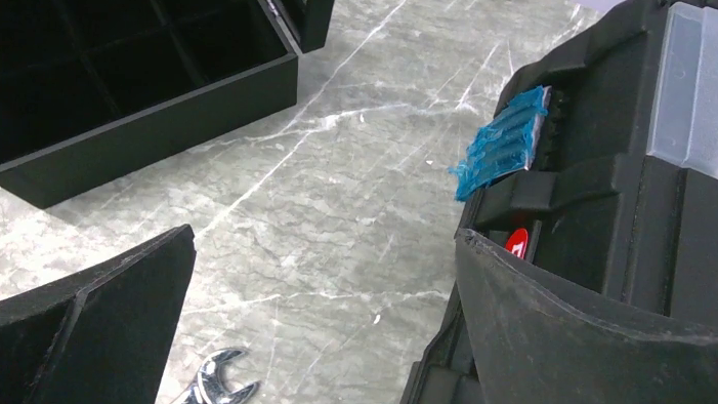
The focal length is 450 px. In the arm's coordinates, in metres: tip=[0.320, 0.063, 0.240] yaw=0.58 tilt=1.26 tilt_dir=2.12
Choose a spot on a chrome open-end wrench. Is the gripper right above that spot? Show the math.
Chrome open-end wrench: pixel (207, 397)
Spot straight below the gripper: (306, 311)
Offset right in the picture ~ -0.073 m
Offset up in the picture ~ -0.064 m
Picture right, in the arm's axes = (cos(yaw), sin(yaw)) = (cos(0.58), sin(0.58)) = (0.836, 0.548)
Picture up, in the arm's axes = (-sin(yaw), cos(yaw)) = (-0.548, 0.836)
Move = offset right * picture right + offset up * picture up = -0.073 * (0.836, 0.548) + (-0.064) * (-0.548, 0.836) = (-0.026, -0.094) m
Goal = tip + move = (0.320, 0.063) + (-0.026, -0.094) = (0.294, -0.031) m
Distance to move = sqrt((-0.026)**2 + (-0.094)**2) = 0.098 m
Lined up (within 0.02 m)? 0.098 >= 0.02, so no
